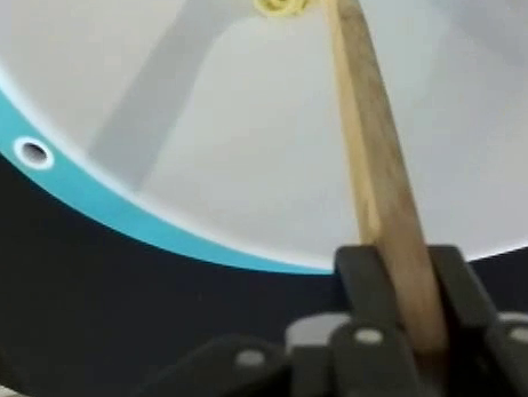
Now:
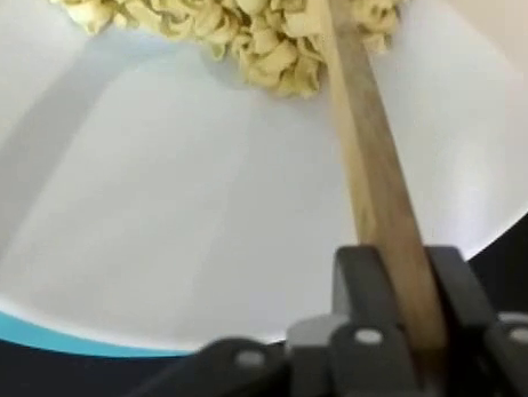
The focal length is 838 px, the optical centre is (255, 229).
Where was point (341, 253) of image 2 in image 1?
on the gripper
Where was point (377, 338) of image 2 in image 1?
on the gripper
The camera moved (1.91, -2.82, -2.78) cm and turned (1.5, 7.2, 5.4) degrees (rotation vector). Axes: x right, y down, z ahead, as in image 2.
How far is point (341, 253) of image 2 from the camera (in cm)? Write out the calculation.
Match in image 1: it moves with the camera, so can't triangulate
Depth by eye ≈ 16.4 cm
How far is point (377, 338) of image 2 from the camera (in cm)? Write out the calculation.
Match in image 1: it moves with the camera, so can't triangulate
Depth by eye ≈ 12.8 cm
